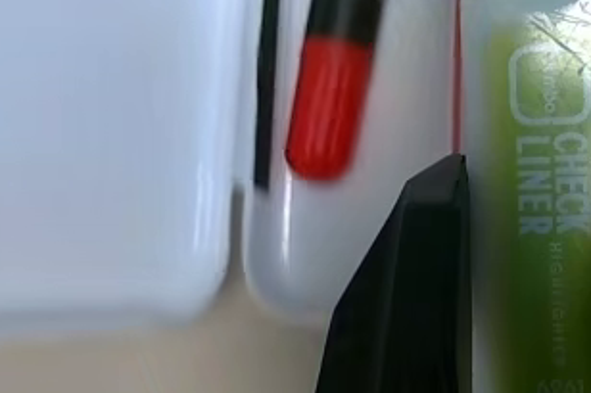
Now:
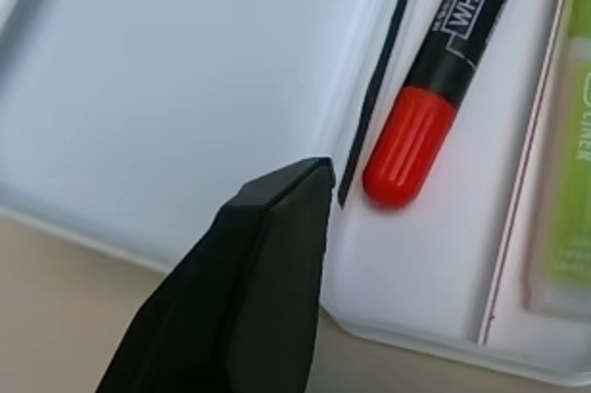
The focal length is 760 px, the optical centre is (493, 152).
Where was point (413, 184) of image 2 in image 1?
[345, 150]
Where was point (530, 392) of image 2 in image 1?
hidden
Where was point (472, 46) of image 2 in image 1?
out of view
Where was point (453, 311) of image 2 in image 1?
hidden
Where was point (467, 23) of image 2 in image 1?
out of view
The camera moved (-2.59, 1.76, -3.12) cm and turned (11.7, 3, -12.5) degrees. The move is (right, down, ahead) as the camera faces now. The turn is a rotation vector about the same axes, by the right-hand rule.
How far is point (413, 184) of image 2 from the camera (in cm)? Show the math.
In image 1: (345, 150)
Lens distortion: small
With the camera's turn undone = (345, 150) rotated by (-11.7, -3, 12.5) degrees = (288, 269)
Parallax in x = 288 - 413 = -125 px
Pixels from centre = 288 - 493 = -205 px
Depth = (focal length × move right - pixels from centre × move ahead) / parallax = (760 × (-2.59) - (-205) × (-3.12)) / (-125) = (-1968.4 - 639.6) / (-125) = -2608 / (-125) = 20.9 cm
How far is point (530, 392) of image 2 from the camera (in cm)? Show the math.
In image 1: hidden, so can't triangulate
Depth ≈ 19.4 cm
